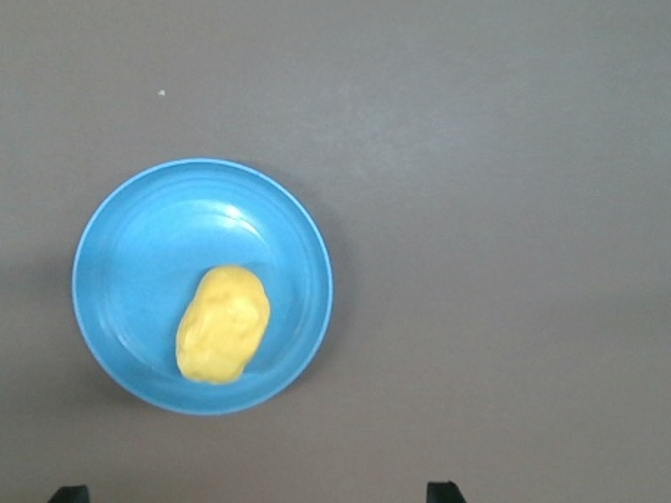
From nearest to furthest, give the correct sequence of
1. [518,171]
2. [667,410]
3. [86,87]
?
[86,87] < [518,171] < [667,410]

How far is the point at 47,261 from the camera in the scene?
1.418 ft

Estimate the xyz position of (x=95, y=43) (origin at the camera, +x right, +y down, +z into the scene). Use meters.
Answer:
(-0.178, -0.154, 0.418)

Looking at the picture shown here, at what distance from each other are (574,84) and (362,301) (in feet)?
0.766

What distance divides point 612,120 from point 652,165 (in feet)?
0.163

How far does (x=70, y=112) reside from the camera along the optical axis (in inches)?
16.61

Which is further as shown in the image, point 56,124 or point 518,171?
point 518,171

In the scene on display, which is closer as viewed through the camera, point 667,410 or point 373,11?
point 373,11

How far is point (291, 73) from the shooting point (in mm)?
436

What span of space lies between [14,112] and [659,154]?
50.0cm

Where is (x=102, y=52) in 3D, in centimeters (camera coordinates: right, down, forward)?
(-17.3, -14.7, 42.0)

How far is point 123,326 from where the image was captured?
0.434m

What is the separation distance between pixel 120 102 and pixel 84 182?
6.6 centimetres

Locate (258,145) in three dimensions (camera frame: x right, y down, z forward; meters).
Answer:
(-0.059, -0.081, 0.439)

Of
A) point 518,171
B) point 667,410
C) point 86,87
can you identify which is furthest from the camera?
point 667,410

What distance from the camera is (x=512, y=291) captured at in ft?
1.547

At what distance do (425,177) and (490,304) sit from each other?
11.6 cm

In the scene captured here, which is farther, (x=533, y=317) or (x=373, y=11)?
(x=533, y=317)

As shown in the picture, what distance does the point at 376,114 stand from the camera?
1.461 ft

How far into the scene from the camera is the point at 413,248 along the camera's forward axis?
0.460 meters

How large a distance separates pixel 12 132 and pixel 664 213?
1.686 ft

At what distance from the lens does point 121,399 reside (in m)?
0.450

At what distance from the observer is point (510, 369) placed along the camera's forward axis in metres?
0.479
